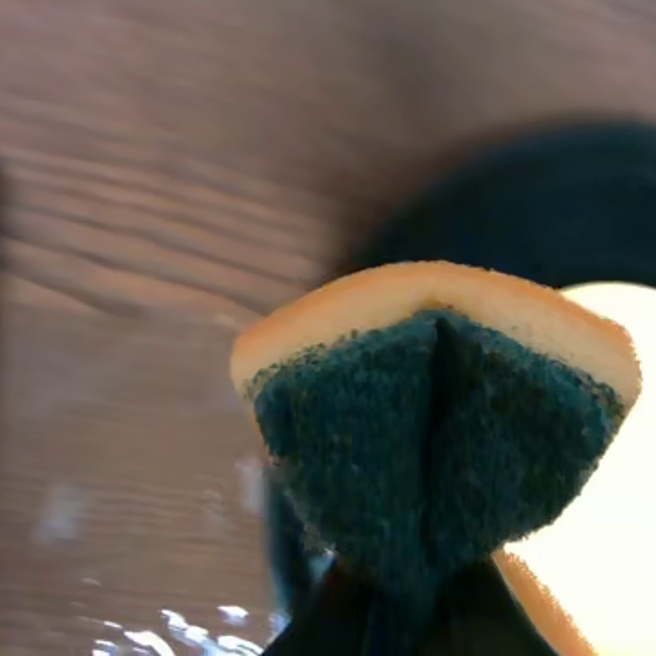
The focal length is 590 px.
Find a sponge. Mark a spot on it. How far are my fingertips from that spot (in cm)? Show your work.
Where the fingertips would meet: at (409, 538), depth ≈ 9.5 cm
Sponge: at (440, 416), depth ≈ 6.8 cm
Ahead = object depth - fingertip depth = 6.8 - 9.5 = -2.7 cm
Right of the fingertips ≈ 0.4 cm
Down from the fingertips ≈ -2.4 cm
Distance = √(ahead² + right² + down²) = √((-2.7)² + 0.4² + (-2.4)²) = 3.6 cm
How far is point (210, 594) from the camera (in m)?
0.260
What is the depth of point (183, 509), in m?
0.262
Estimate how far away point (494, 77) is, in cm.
31.2
